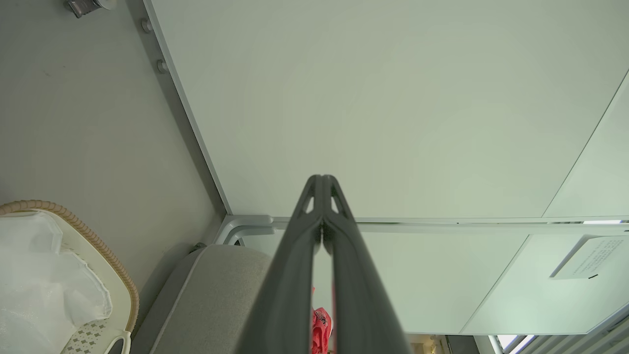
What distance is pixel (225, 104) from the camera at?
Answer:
70.6 cm.
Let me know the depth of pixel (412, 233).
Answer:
89.8 cm.
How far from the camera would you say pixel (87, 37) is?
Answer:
50.3 cm.
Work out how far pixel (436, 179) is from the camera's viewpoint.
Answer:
75.6 cm.
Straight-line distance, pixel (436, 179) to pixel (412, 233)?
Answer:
24.7 cm.
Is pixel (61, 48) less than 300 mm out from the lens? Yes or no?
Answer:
No.
